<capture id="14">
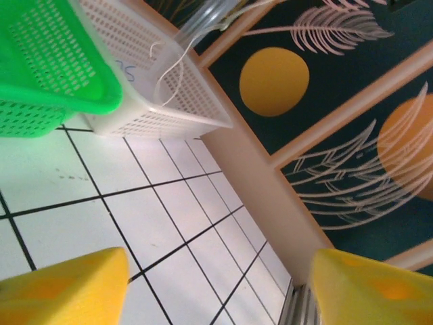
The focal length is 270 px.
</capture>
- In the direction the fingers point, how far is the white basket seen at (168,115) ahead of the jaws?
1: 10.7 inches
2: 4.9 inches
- 1
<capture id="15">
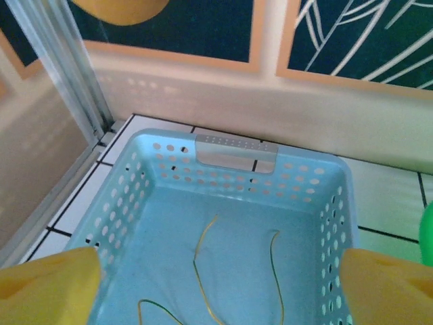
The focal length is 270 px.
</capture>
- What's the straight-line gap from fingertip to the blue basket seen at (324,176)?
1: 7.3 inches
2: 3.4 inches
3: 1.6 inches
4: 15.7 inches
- 1
